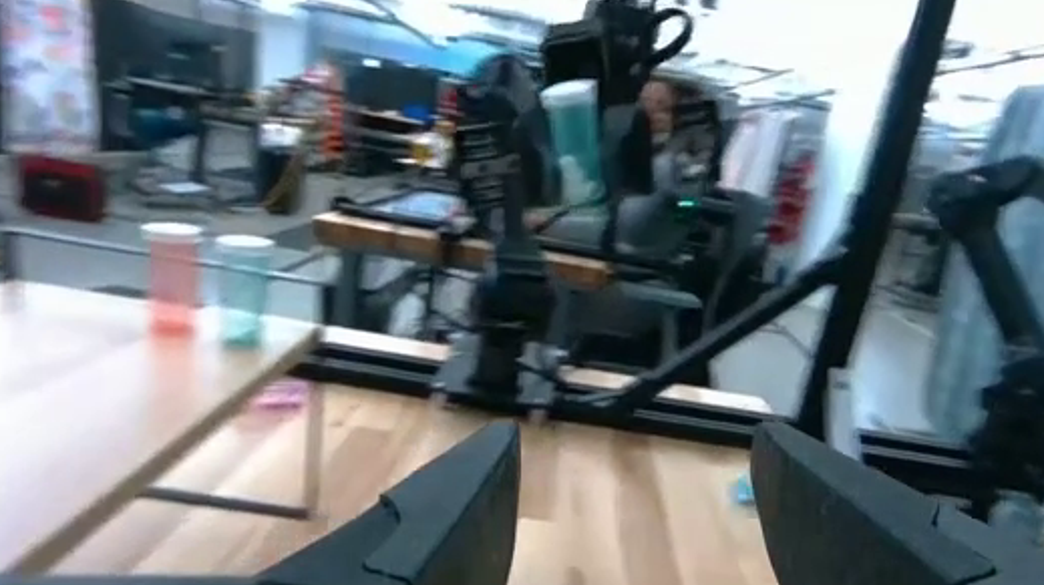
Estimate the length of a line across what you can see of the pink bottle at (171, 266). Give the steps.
Real size ≈ 6.6 cm
Endpoints: (171, 224), (171, 332)
Size in pixels = 332 − 224 = 108 px
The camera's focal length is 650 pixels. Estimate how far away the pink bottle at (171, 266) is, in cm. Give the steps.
Distance = focal length × real size ÷ size in pixels = 650 × 6.6 ÷ 108 = 39.7 cm
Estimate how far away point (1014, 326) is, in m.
0.735
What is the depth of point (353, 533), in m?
0.067
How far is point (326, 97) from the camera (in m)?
4.767
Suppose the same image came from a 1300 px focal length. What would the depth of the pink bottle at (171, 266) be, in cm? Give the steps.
Distance = focal length × real size ÷ size in pixels = 1300 × 6.6 ÷ 108 = 79.4 cm
